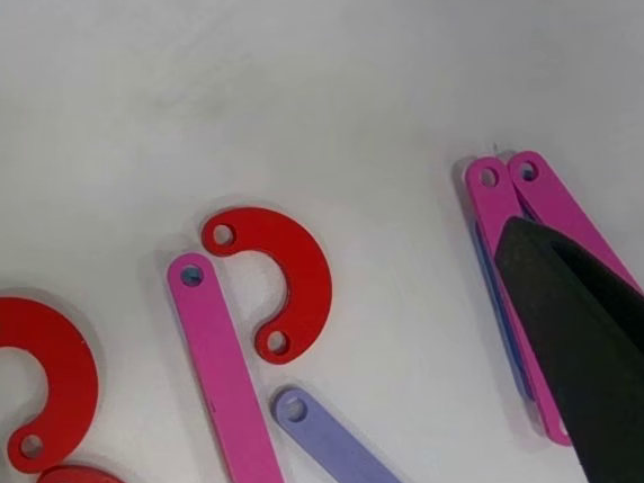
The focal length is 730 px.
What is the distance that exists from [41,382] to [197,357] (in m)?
0.065

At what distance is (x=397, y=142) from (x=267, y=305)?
0.098 metres

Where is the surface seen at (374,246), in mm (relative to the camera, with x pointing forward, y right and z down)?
(334, 21, 2)

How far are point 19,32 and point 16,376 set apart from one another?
5.84 inches

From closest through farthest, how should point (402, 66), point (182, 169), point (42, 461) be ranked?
point (42, 461), point (182, 169), point (402, 66)

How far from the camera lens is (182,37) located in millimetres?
322

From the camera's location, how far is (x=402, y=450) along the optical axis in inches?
12.74

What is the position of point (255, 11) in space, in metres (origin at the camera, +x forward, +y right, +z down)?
(0.335, -0.031, -0.104)

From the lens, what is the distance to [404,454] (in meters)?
0.323

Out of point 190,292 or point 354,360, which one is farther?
point 354,360

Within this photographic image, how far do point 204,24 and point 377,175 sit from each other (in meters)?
0.103

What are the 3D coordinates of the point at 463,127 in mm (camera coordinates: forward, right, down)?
(359, 62, -52)

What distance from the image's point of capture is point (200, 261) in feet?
0.980

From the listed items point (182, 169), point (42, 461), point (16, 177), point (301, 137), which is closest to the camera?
point (42, 461)

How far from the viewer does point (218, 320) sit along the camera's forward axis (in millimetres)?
295

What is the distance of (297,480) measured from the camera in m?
0.306

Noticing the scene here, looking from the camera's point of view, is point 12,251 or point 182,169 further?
point 182,169

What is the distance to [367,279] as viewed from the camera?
13.02 inches

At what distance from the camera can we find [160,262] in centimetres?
30.1

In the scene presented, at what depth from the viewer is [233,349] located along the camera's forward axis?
296 mm

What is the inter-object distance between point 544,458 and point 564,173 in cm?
13.1

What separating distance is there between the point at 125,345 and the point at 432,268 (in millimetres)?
141

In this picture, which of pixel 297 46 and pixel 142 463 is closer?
pixel 142 463
